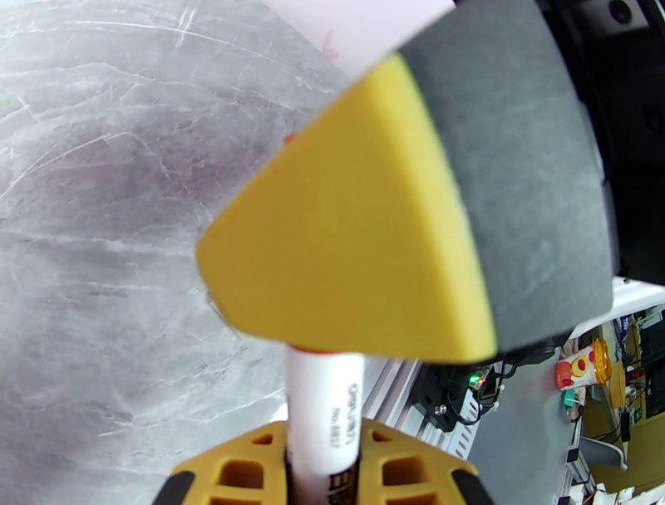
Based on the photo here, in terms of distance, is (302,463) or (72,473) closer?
(302,463)

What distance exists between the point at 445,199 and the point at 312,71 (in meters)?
0.482

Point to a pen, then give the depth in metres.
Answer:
(325,415), 0.059 metres

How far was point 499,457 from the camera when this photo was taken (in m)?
0.346

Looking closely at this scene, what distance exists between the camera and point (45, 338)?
15.3 cm

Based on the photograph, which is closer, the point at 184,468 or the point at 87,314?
the point at 184,468

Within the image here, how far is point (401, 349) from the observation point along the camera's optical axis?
0.038 meters

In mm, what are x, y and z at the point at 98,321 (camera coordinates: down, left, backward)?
(37, 141, -180)

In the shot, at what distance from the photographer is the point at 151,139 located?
9.86 inches

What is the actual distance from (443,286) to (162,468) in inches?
8.35

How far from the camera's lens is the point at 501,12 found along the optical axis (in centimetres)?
3.0

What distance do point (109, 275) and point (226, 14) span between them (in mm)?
413

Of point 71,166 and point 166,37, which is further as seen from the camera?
point 166,37

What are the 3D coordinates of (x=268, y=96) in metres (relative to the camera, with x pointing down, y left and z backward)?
(-0.186, 0.064, -0.357)

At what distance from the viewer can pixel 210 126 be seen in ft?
0.962

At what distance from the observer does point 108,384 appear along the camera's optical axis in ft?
0.554

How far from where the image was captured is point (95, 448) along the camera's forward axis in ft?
0.477

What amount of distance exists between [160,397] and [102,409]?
4.1cm
